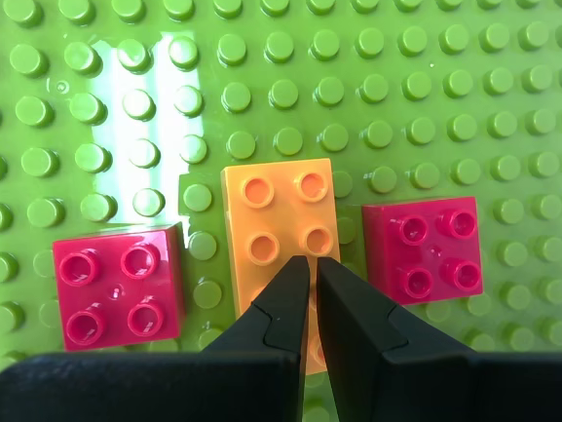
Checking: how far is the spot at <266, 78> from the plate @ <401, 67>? About 4.9cm
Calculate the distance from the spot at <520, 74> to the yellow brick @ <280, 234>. About 11.0cm
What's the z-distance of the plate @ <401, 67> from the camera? About 13.6cm
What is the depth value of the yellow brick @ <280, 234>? About 11.2cm
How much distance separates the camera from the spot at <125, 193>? About 12.7cm
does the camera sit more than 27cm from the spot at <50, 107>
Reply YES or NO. NO
